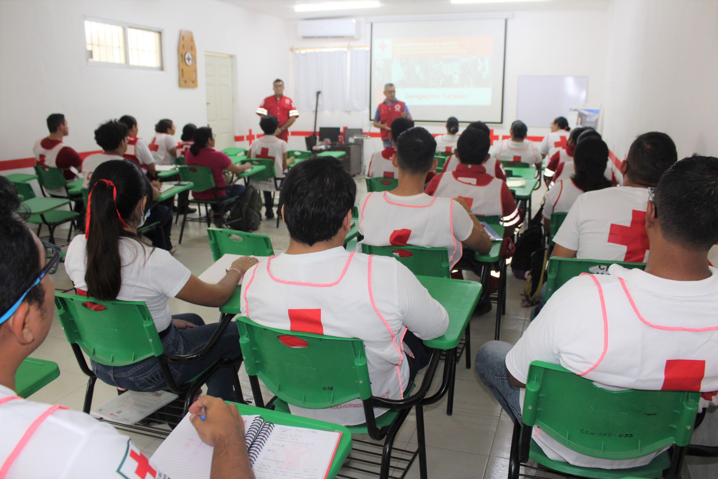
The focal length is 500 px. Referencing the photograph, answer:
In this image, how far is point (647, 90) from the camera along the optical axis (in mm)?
4332

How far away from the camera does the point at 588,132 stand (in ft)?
13.4

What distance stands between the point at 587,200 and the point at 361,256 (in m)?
1.32

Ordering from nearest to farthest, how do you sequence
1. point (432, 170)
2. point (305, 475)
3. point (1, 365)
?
point (1, 365) → point (305, 475) → point (432, 170)

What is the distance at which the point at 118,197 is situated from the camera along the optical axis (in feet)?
5.64

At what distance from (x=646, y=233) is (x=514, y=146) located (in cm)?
381

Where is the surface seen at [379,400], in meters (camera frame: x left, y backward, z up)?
(-0.06, -1.42, -0.46)

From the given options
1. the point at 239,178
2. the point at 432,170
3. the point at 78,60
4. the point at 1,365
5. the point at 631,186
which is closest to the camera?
the point at 1,365

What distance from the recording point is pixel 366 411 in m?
1.38

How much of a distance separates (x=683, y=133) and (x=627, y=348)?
244cm

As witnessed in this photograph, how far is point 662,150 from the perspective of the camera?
7.12ft

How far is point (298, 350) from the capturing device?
1.32 metres

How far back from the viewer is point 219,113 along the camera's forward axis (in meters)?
9.26

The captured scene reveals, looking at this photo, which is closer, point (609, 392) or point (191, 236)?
point (609, 392)

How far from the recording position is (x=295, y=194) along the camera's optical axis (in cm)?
136

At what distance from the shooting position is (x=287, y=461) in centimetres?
90

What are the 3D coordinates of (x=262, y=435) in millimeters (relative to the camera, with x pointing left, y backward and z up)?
(184, -958, -376)

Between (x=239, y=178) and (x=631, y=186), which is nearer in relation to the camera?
(x=631, y=186)

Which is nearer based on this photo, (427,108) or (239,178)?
(239,178)

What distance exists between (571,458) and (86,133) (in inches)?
274

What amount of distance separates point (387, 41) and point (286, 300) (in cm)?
950

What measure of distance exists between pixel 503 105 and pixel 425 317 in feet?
29.5

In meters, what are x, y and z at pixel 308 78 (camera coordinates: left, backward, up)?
(1.08, -10.62, 3.41)
